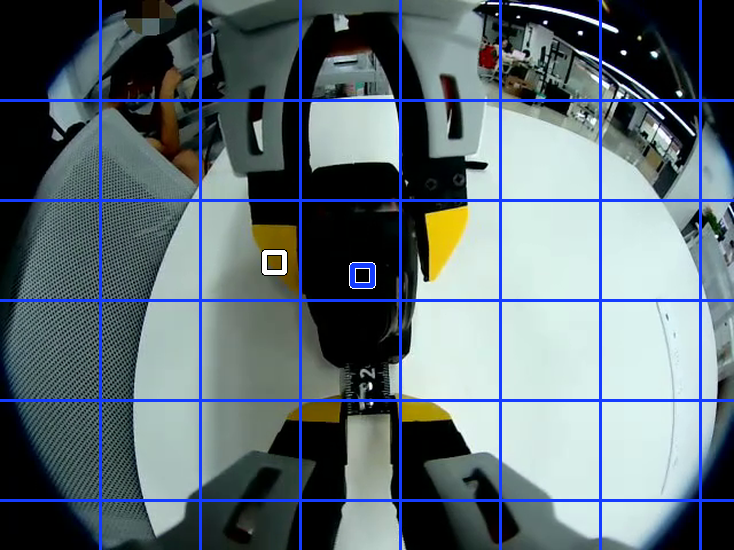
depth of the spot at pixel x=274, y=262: 10.2 centimetres
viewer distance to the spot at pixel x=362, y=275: 7.9 centimetres
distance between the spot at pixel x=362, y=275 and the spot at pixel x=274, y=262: 4.6 centimetres
